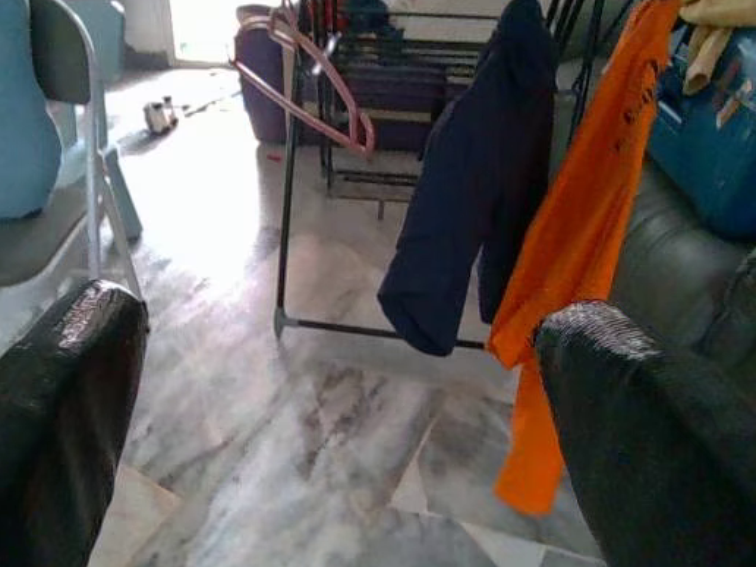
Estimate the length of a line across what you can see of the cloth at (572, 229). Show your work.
Actual span ~ 58.5 cm
Endpoints: (501, 498), (627, 22)
Apparent span = sqrt((627 - 501)**2 + (498 - 22)**2) = 492 px
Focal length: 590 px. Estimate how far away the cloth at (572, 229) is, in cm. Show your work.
Depth = focal length * actual span / apparent span = 590 * 58.5 / 492 = 70.2 cm
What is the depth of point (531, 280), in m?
0.72
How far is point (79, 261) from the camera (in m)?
0.99
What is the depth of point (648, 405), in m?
0.07
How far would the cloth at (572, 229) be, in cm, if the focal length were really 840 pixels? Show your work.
Depth = focal length * actual span / apparent span = 840 * 58.5 / 492 = 99.9 cm
